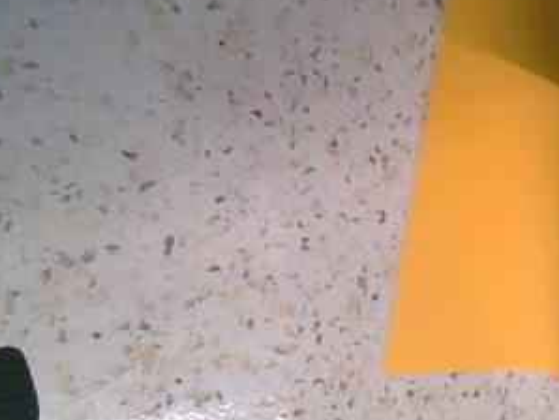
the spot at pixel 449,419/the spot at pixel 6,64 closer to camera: The spot at pixel 6,64.
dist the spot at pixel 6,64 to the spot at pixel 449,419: 155 mm.
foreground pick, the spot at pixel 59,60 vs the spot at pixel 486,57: The spot at pixel 59,60.
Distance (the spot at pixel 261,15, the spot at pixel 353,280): 72 mm.
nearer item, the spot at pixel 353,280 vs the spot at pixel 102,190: The spot at pixel 102,190.
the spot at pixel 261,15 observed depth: 168 mm.
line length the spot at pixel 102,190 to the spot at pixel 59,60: 28 mm.
